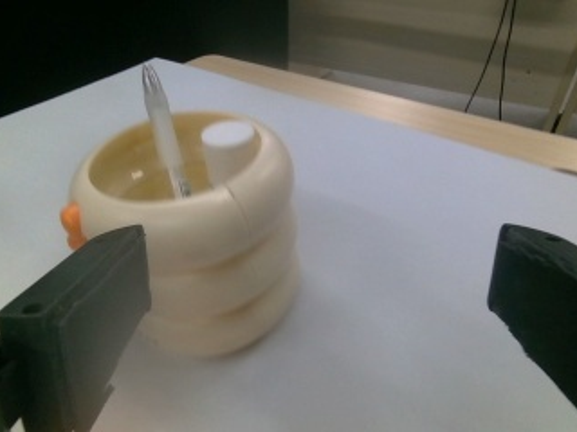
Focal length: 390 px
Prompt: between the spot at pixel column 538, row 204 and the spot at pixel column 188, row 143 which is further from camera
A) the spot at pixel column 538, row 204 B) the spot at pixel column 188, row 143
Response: A) the spot at pixel column 538, row 204

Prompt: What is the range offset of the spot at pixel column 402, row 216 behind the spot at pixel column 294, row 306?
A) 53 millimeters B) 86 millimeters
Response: A) 53 millimeters

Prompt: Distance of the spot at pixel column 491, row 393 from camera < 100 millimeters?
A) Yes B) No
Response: B) No

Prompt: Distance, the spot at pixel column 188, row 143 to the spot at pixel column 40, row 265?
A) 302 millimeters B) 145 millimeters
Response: B) 145 millimeters

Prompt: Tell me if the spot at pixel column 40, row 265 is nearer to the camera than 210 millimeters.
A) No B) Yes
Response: A) No

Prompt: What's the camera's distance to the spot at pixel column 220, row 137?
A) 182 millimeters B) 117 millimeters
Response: A) 182 millimeters

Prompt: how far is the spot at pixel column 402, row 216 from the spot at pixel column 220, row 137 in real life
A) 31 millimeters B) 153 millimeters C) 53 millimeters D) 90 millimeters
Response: B) 153 millimeters

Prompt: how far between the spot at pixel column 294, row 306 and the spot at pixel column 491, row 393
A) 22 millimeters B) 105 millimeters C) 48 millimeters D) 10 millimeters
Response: B) 105 millimeters

